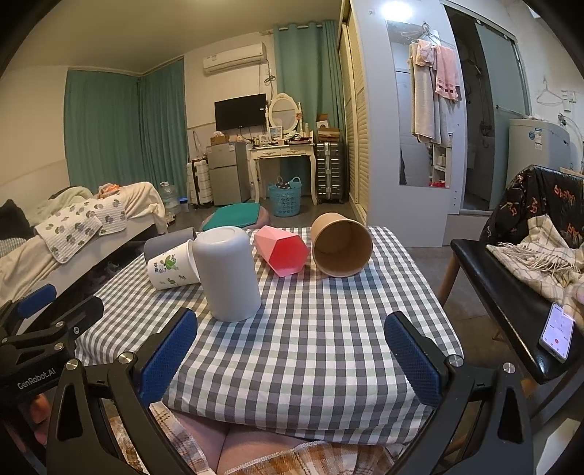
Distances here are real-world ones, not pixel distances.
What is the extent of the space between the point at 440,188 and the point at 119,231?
2166 millimetres

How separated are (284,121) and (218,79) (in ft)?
3.962

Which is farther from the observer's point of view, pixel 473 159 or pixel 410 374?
pixel 473 159

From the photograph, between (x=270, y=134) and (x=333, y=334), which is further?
(x=270, y=134)

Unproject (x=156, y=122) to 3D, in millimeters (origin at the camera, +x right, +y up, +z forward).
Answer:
(-2192, 1990, 2750)

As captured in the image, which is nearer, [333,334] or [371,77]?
[333,334]

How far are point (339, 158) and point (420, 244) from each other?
1346mm

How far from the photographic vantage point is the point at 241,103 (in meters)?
2.458

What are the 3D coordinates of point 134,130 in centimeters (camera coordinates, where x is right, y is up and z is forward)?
(-251.9, 184.1, 259.3)

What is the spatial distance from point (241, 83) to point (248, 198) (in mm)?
1611

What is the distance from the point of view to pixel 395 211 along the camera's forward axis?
134.3 cm

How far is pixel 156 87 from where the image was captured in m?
2.456

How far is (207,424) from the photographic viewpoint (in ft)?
0.514

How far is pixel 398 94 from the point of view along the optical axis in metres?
1.033

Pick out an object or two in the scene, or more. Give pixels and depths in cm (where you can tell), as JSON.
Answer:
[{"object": "pink faceted cup", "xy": [281, 252], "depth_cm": 32.4}, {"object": "phone", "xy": [557, 333]}, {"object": "black chair", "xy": [504, 292]}, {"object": "brown paper cup", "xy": [341, 245], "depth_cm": 37.8}]

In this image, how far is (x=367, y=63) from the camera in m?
0.961

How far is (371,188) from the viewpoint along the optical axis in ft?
4.295

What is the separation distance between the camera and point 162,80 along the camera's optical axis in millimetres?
2409
